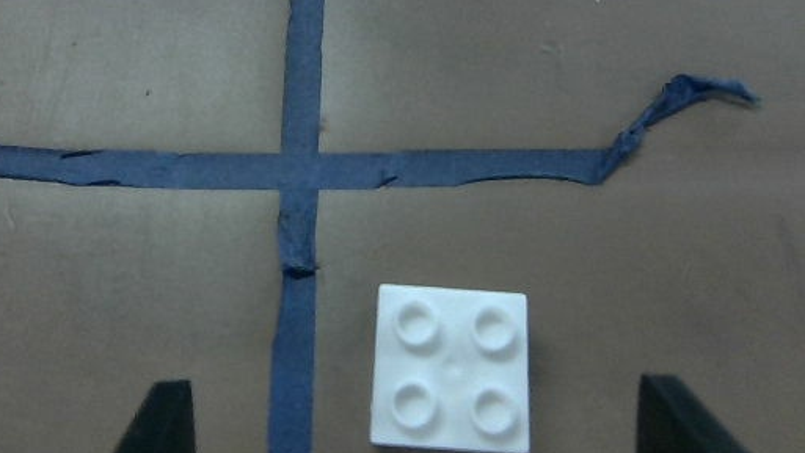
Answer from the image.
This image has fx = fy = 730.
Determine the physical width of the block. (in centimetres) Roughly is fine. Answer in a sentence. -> My estimate is 3 cm.
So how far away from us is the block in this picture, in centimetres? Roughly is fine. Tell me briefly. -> 15 cm, roughly.
